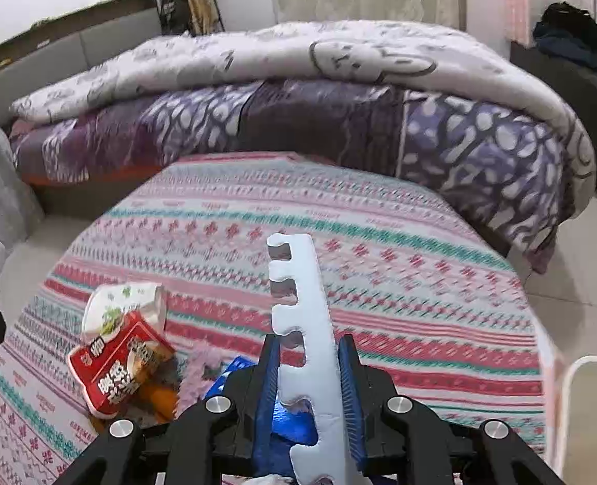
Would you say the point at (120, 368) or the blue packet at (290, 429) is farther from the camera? the point at (120, 368)
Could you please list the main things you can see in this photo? Bed, patterned cloth, gripper, notched strip, small packages
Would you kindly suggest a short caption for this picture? Gripper at work in a bedroom
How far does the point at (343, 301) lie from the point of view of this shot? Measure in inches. 11.0 inches
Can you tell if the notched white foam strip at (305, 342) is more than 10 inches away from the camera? no
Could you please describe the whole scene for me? A black gripper holds a white notched strip over a surface covered with a striped, patterned cloth. A red package and several other small items lie on the cloth. Behind it is a bed with patterned covers, and parts of a pale floor can be seen on either side.
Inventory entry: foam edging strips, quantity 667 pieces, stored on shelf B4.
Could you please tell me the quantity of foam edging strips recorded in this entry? The entry records 667 pieces of foam edging strip.
